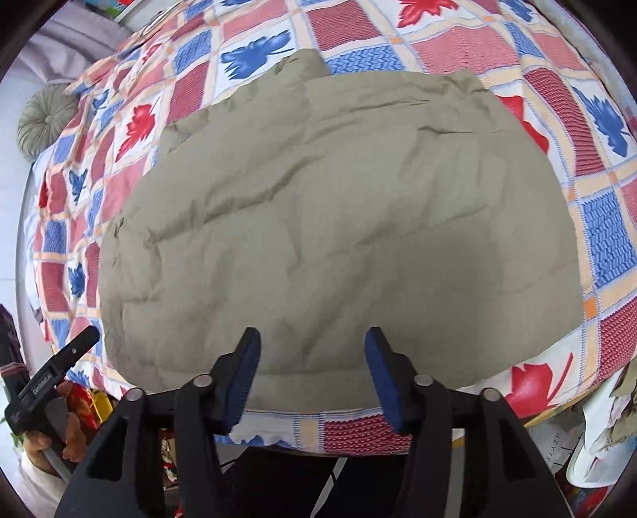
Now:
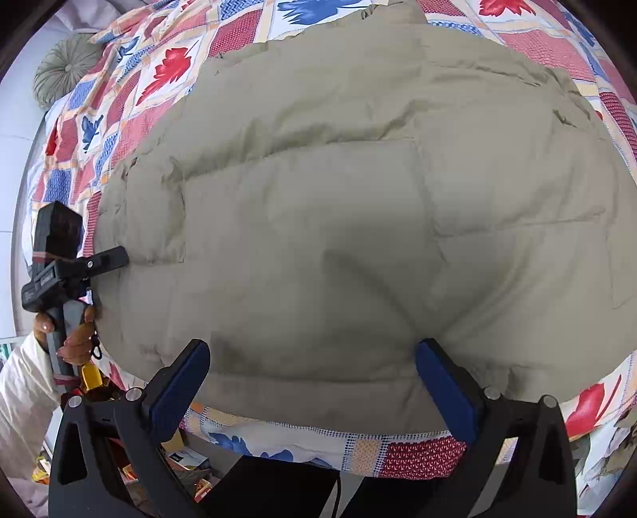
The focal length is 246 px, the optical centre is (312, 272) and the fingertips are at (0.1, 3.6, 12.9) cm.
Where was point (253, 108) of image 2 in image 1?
[192, 189]
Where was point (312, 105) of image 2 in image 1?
[227, 181]
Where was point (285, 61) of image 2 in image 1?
[210, 143]
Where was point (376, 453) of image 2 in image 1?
[316, 431]
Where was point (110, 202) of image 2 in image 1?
[107, 255]
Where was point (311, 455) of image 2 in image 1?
[272, 436]
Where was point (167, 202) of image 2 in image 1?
[149, 258]
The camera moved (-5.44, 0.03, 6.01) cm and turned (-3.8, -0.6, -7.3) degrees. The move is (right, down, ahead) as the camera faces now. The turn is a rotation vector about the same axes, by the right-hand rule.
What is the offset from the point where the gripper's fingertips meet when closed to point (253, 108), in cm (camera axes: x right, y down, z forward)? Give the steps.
In image 1: (192, 189)
Lens distortion: too large to triangulate
Depth ~ 11.8 cm
Right of the camera ~ -3.4 cm
Down from the camera ~ -9.6 cm
Offset = (right, down, depth) - fingertips = (-3.4, -9.6, 11.8) - (0.1, 3.6, 12.9) = (-3.5, -13.2, -1.1) cm
Is that point where the fingertips would close? no
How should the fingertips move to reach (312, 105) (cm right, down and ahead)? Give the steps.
In image 1: (227, 181)
Lens distortion: too large to triangulate
Depth ~ 11.0 cm
Right of the camera ~ 0.0 cm
Down from the camera ~ -9.0 cm
Offset = (right, down, depth) - fingertips = (0.0, -9.0, 11.0) - (0.1, 3.6, 12.9) = (-0.1, -12.6, -1.9) cm
Is that point where the fingertips would close? no
